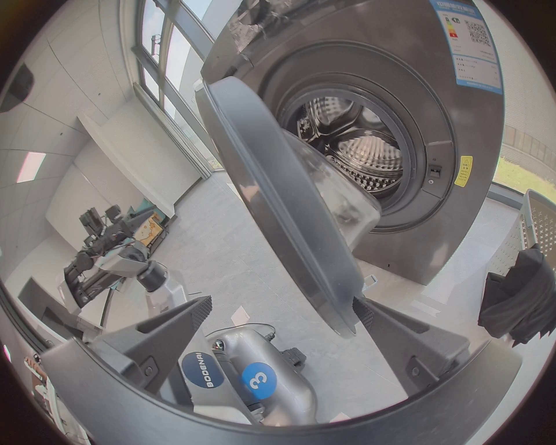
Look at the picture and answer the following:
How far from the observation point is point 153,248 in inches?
85.46

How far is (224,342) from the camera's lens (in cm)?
37.0

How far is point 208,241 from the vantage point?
1357 mm

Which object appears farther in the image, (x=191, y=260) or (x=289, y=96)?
(x=191, y=260)

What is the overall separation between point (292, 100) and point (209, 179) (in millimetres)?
3357

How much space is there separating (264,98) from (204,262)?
1246 mm

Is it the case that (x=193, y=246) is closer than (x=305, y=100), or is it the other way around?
(x=305, y=100)

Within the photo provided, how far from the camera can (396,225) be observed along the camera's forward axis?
314 mm

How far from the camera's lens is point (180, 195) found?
3094mm

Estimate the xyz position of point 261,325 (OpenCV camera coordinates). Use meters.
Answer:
(-0.077, 0.480, 0.617)

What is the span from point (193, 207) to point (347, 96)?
2702mm

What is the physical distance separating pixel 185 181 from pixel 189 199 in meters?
0.506

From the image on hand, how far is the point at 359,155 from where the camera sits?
51.2 cm

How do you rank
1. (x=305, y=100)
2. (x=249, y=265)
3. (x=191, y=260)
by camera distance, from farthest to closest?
(x=191, y=260) > (x=249, y=265) > (x=305, y=100)

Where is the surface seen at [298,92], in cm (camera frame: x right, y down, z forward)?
(3.7, -23.8, 22.2)

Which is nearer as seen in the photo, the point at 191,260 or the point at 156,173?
the point at 191,260

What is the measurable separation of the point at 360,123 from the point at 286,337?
0.866 metres

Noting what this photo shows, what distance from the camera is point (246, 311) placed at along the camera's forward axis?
0.701 m

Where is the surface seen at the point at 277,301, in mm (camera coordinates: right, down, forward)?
(-4, 373, 665)

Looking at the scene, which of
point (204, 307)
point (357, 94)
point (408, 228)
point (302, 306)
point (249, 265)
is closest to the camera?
point (204, 307)

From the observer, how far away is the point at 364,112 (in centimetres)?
38.7

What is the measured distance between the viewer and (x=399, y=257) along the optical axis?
38.1 centimetres

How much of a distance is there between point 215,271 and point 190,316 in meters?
1.093
